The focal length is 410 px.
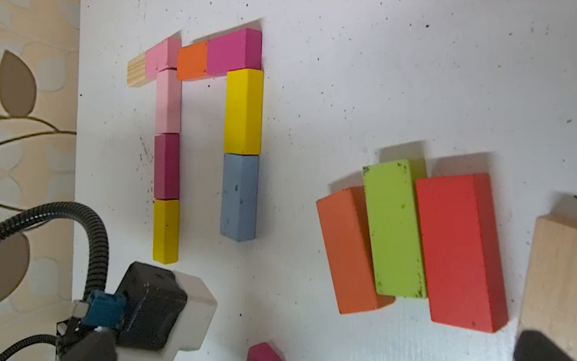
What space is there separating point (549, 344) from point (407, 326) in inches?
5.02

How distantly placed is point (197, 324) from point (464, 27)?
8.13 inches

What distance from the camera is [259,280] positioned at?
0.312 meters

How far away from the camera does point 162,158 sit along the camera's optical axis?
0.405 m

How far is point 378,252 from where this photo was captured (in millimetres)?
214

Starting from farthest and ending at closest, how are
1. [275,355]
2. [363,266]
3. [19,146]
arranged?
[19,146] → [275,355] → [363,266]

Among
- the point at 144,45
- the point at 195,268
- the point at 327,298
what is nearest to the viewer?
the point at 327,298

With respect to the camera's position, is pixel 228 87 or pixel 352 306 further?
pixel 228 87

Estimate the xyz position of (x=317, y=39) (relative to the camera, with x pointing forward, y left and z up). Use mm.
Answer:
(255, -20, 85)

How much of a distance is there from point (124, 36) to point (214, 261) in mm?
328

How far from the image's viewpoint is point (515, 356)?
10.2 cm

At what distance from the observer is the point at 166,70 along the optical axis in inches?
15.80

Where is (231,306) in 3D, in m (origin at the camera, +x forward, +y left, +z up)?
(0.341, 0.044, -0.091)

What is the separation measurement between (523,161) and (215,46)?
242 millimetres

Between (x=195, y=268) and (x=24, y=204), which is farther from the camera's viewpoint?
(x=24, y=204)

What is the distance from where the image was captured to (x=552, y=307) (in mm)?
156

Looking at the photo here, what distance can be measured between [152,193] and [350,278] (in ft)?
0.959

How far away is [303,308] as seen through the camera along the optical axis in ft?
0.902

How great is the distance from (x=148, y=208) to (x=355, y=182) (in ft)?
0.979

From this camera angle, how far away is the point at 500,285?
176 mm

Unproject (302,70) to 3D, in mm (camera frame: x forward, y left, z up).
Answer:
(267, -10, 69)

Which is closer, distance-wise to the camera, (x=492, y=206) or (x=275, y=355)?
(x=492, y=206)

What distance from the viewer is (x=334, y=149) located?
248 millimetres
